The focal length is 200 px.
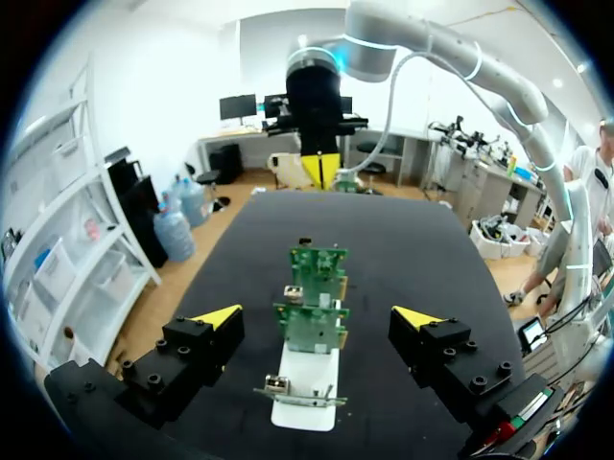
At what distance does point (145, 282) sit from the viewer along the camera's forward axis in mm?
1070

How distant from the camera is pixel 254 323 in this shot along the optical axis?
29.9cm

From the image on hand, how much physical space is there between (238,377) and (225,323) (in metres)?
0.224

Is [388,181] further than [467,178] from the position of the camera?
Yes

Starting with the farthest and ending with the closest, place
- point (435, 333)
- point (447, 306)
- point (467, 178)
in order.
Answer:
point (467, 178) > point (447, 306) > point (435, 333)

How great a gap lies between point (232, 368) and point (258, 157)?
9.928ft

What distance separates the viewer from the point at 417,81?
1826mm

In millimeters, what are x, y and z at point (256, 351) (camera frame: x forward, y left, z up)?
(260, 89, -176)

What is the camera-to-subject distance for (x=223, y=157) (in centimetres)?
236.6

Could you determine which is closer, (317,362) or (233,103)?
(317,362)

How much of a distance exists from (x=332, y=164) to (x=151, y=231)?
1.666 m

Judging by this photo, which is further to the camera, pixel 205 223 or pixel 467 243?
pixel 205 223

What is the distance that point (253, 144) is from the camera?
2702 mm

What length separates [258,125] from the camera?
7.790ft

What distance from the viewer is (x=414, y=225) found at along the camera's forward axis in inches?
20.10

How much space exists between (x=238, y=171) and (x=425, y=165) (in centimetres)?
266.8

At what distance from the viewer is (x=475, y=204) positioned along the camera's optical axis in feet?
4.661

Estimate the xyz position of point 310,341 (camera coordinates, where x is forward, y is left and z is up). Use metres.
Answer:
(0.208, 0.006, -0.122)

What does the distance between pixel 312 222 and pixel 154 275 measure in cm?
140.3

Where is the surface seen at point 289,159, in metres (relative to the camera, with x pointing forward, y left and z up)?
(1.413, 0.195, 0.554)

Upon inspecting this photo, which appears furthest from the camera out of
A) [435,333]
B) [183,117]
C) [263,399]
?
[183,117]

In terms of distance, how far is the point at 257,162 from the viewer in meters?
2.881

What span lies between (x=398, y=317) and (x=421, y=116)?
2.903 meters
